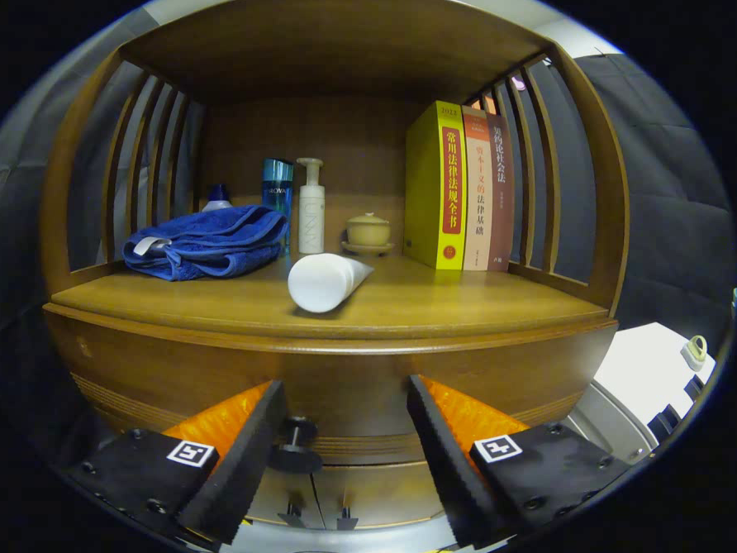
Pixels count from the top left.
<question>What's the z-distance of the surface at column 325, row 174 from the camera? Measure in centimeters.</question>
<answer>49.9</answer>
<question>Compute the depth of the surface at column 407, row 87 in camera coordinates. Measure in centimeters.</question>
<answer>41.0</answer>
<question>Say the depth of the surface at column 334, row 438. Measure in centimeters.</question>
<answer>15.0</answer>
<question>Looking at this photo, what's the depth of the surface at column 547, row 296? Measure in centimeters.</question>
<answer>23.4</answer>
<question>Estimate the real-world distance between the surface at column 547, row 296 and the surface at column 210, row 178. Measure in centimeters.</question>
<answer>62.9</answer>
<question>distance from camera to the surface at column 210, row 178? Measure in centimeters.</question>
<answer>47.1</answer>
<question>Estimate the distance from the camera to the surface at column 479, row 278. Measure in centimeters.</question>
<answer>31.4</answer>
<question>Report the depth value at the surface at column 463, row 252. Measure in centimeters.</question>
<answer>37.2</answer>
